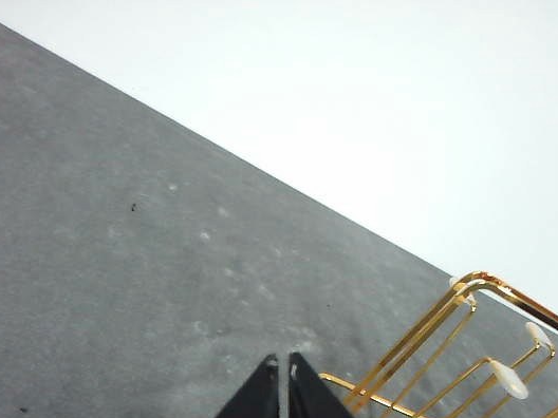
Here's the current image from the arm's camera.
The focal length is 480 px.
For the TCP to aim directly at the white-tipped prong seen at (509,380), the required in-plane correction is 13.2 cm to the right and 9.9 cm down.
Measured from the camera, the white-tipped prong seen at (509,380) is 28.4 cm away.
